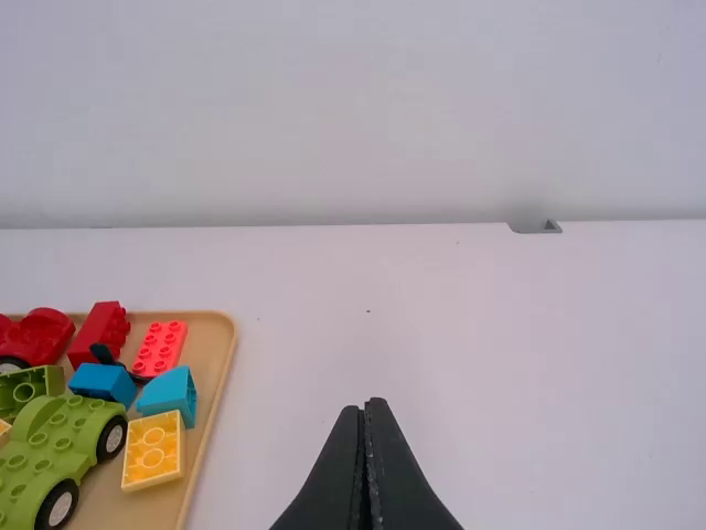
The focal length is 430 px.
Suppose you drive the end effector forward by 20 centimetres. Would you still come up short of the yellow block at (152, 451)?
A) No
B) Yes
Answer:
A) No
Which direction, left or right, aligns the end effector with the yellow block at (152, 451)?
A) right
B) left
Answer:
B) left
